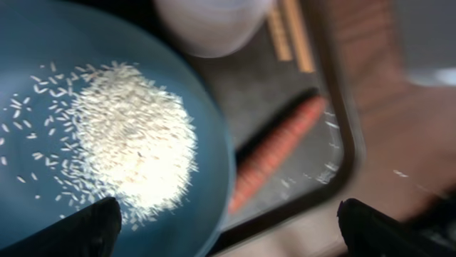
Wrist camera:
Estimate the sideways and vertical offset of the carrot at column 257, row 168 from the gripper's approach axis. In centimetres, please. Right 2.3 cm / down 3.7 cm
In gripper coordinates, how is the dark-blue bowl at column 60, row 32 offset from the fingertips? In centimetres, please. Left 11.2 cm / up 6.3 cm / forward 9.5 cm
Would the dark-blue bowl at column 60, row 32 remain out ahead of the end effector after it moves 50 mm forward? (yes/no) Yes
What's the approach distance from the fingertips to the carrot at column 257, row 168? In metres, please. 0.081 m
